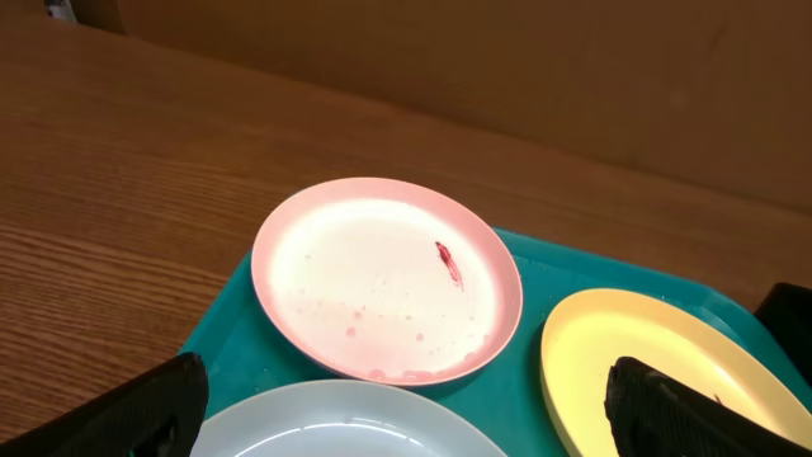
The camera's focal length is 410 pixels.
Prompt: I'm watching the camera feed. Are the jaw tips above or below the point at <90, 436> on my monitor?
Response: Above.

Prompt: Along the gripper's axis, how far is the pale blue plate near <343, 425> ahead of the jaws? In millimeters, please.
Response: Approx. 72 mm.

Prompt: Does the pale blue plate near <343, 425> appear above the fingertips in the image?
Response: No.

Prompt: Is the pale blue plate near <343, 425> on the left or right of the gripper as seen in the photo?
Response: Left.

